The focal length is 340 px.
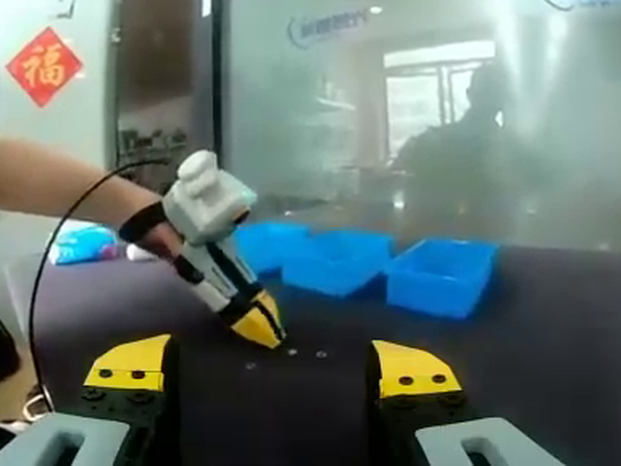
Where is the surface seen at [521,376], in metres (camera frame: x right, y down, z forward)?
(0.183, 0.130, 0.238)

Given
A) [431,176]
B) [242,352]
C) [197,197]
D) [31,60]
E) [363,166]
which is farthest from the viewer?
[31,60]

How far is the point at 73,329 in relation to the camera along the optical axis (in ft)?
1.040

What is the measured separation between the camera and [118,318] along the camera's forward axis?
14.28 inches

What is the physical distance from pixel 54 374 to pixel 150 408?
0.880 ft

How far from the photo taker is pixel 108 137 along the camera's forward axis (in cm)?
155.4

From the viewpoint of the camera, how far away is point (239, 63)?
0.930 metres

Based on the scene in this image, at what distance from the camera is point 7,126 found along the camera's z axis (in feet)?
3.672

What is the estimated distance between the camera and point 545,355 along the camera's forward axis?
257 millimetres

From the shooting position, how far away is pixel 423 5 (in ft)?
1.947

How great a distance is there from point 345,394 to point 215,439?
0.350ft

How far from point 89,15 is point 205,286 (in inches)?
74.62

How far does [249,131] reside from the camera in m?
0.961

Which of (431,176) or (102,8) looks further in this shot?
(102,8)

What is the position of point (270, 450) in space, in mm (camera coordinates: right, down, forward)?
(-22, 145, 192)

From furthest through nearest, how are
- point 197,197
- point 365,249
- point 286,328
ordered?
point 365,249
point 286,328
point 197,197

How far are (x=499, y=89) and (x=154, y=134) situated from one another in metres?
1.398

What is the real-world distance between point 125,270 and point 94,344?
0.264 meters

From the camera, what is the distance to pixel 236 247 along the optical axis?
365 mm

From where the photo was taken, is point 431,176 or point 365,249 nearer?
point 365,249

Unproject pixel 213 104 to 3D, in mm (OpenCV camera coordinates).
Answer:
(-296, -394, 970)

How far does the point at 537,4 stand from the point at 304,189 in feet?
2.386
